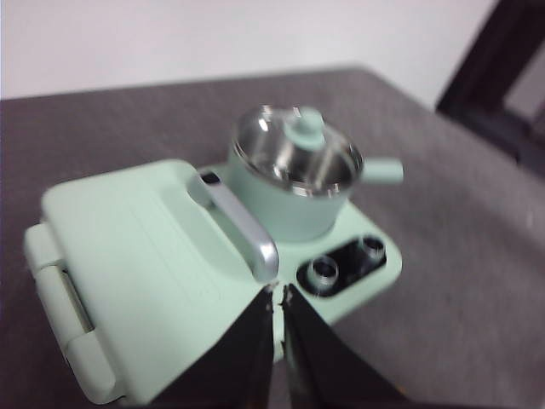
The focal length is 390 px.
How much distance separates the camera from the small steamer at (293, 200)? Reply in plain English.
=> 40.2cm, roughly.
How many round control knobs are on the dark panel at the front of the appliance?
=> Two knobs
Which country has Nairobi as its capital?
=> Kenya
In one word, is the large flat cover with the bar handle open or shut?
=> Shut
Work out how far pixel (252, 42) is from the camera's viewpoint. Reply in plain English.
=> Approximately 82.5cm.
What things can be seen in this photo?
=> A pale green cooking appliance with a flat cover, a bar handle, control knobs and a lidded pot, on a dark surface.
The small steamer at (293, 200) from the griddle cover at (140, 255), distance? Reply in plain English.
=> Approximately 15.8cm.
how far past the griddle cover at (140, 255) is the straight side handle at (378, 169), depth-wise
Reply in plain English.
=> Roughly 15.1cm.
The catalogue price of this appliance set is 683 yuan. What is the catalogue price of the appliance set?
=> 683 yuan
